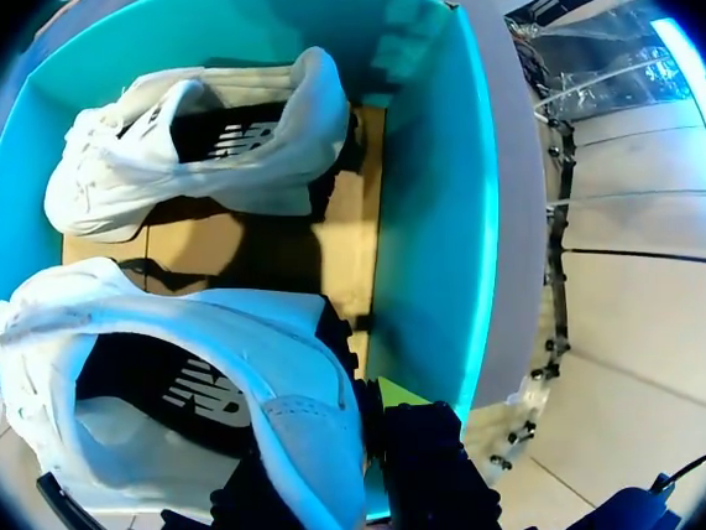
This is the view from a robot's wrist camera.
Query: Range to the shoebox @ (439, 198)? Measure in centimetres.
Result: ~13 centimetres
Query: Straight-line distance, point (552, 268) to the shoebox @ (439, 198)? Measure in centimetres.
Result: ~163 centimetres
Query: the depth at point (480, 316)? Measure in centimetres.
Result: ~9 centimetres
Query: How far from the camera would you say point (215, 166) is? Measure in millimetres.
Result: ~111 millimetres
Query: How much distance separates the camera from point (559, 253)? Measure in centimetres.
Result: ~119 centimetres
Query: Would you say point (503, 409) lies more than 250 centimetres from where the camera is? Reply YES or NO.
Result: NO
